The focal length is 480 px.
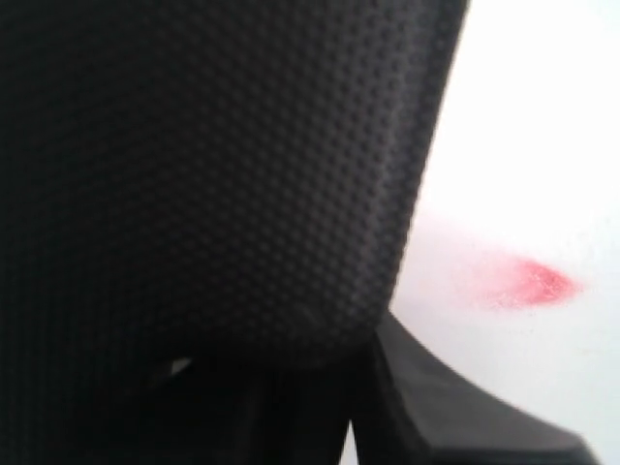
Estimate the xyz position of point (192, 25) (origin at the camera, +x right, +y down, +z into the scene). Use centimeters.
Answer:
(-1.7, -2.7, 7.1)

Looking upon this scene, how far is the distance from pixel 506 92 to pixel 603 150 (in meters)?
0.03

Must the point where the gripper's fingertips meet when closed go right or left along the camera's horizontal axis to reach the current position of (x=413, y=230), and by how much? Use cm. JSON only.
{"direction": "right", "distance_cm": 2.6}

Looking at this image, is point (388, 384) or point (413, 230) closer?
point (388, 384)

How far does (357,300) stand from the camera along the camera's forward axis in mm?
85

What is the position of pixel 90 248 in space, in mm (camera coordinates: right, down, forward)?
(-35, 6, 77)

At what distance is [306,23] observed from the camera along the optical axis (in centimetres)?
7.1

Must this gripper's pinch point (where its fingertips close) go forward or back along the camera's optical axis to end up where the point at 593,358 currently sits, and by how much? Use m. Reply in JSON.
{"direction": "forward", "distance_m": 0.023}

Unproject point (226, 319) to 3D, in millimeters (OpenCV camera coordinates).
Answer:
(-14, 18, 81)

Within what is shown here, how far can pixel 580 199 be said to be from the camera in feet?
0.42

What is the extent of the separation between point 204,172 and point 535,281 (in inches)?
4.05

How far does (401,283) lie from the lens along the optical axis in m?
0.13

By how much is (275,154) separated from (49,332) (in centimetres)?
4.8

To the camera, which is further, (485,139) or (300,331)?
(485,139)

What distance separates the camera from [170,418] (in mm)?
60

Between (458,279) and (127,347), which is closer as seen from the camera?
(127,347)

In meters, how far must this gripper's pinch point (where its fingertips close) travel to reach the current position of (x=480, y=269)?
0.05

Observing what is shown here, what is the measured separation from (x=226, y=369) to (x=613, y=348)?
0.12m

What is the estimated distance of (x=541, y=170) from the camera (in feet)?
0.41

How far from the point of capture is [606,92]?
12.1cm

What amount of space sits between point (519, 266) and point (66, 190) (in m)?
0.11

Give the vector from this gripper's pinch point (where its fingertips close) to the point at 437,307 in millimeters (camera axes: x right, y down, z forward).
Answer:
(35, -7, 15)

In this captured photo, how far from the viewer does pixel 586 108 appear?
4.79 inches

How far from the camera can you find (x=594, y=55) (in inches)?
4.65
